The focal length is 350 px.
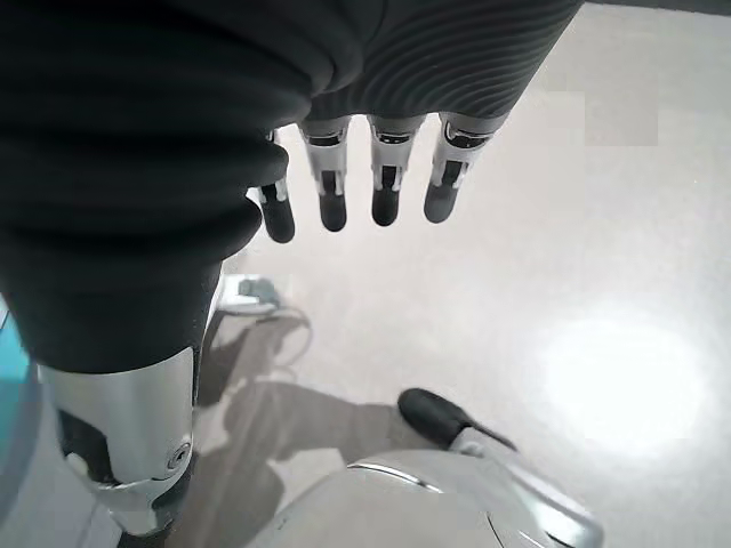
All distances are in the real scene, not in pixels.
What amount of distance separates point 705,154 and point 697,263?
167mm

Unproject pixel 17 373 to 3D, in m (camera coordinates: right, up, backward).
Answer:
(-0.433, -0.123, -0.441)

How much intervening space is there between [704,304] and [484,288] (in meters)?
0.29

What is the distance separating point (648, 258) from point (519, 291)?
7.23 inches

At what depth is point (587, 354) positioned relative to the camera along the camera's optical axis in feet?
1.72

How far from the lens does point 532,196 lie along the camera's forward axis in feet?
1.92

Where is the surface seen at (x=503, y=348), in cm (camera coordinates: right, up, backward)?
(22.7, -11.5, -55.7)

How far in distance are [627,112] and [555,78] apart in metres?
0.13

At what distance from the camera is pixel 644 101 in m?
0.56

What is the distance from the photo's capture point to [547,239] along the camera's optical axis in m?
0.57

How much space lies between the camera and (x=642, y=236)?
0.53 meters

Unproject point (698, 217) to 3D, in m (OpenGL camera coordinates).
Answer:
(0.491, 0.086, -0.506)

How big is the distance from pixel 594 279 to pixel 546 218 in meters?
0.12

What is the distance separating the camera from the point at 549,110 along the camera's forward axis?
601 millimetres

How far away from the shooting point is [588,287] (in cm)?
53.7

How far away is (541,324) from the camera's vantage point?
0.55m

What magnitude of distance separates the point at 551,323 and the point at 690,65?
46.5cm

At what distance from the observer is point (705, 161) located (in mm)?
515
